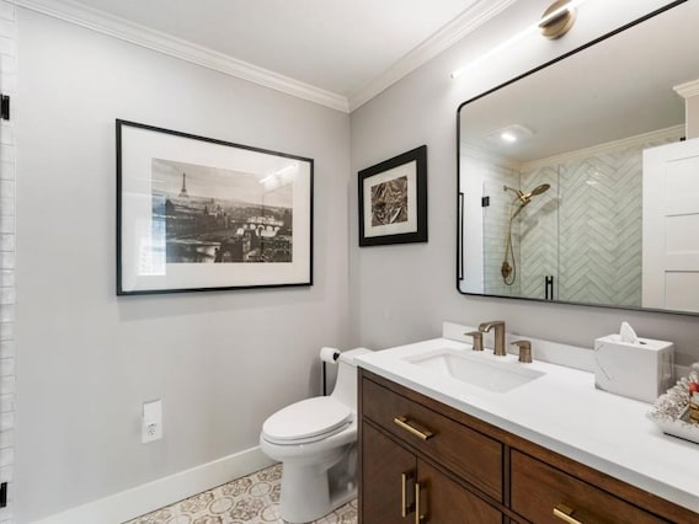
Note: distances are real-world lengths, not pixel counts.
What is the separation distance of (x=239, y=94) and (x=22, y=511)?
2.15 metres

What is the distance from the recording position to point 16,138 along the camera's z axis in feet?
4.66

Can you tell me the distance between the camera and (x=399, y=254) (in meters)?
1.91

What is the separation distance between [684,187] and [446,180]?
88 centimetres

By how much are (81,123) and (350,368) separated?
1.71m

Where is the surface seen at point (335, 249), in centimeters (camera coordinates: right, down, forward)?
(-9, -9, 228)

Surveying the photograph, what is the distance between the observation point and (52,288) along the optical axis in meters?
1.48

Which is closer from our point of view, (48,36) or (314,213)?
(48,36)

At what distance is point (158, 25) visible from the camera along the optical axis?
1.61m

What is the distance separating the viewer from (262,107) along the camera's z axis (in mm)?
2010

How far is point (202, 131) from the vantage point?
1.82 metres

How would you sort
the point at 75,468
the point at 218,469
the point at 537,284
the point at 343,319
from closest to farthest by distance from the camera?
1. the point at 537,284
2. the point at 75,468
3. the point at 218,469
4. the point at 343,319

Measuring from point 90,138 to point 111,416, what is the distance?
1268 mm

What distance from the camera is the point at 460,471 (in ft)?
2.89

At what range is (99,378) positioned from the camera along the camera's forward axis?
1574mm

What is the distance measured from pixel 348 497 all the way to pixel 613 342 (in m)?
1.47

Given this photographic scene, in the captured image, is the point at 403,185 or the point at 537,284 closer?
the point at 537,284

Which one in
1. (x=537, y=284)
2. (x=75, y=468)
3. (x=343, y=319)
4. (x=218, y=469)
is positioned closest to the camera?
(x=537, y=284)

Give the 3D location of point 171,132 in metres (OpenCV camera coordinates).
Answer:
(-0.88, -0.65, 1.72)

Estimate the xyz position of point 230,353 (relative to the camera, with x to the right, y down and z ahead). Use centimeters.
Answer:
(-65, 51, 190)

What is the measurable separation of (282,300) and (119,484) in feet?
3.72

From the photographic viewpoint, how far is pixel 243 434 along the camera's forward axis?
1.94 meters
